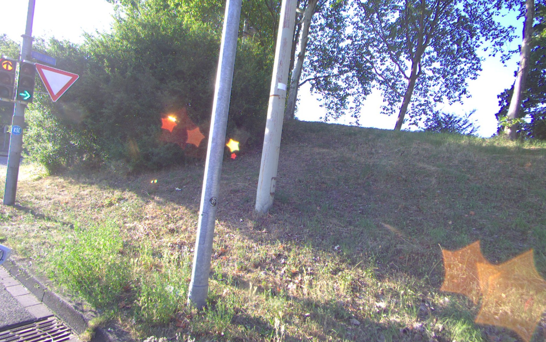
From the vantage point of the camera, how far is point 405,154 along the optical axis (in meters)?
9.05

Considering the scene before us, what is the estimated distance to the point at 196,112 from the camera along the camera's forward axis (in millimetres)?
9285

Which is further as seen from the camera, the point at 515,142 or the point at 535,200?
the point at 515,142

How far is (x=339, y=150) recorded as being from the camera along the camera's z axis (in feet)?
32.4

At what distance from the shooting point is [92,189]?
25.8 feet

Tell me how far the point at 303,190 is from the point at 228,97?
426 cm

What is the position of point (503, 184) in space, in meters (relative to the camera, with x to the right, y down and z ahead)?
(5.51, 0.14, 6.73)

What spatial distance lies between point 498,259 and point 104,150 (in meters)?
9.58

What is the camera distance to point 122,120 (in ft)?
29.3

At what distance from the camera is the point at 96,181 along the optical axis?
864 cm

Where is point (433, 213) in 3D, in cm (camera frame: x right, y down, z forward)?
(315, 66, 554)

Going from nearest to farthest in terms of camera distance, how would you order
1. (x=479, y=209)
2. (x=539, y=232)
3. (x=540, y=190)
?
(x=539, y=232) < (x=479, y=209) < (x=540, y=190)

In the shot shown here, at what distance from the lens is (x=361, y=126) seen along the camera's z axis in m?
12.7

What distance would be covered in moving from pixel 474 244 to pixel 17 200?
9.44 meters

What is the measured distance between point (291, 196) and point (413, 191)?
117 inches

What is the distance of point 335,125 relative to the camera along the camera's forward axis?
42.8ft

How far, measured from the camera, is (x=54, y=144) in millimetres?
9827

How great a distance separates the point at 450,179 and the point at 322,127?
660 cm

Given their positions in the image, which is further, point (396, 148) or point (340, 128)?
point (340, 128)

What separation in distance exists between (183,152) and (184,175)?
1.23 meters

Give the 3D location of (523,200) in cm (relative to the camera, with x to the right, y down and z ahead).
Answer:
(501, 42, 563)

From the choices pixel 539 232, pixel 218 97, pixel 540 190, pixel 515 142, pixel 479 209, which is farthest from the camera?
pixel 515 142

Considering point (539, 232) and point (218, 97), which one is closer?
point (218, 97)
